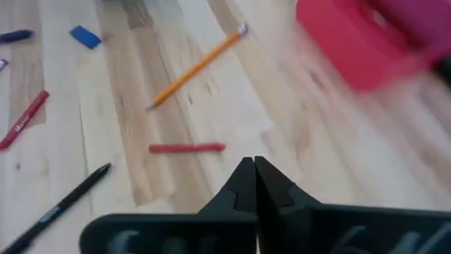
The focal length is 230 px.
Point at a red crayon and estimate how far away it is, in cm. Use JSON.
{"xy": [187, 147], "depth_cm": 26.2}
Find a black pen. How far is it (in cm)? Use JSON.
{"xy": [60, 204], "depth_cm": 23.8}
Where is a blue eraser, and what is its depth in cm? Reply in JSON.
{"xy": [85, 37], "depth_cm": 34.1}
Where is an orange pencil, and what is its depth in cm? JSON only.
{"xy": [197, 67], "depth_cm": 30.9}
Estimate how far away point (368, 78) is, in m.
0.26
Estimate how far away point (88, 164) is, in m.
0.26
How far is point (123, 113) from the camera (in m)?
0.29
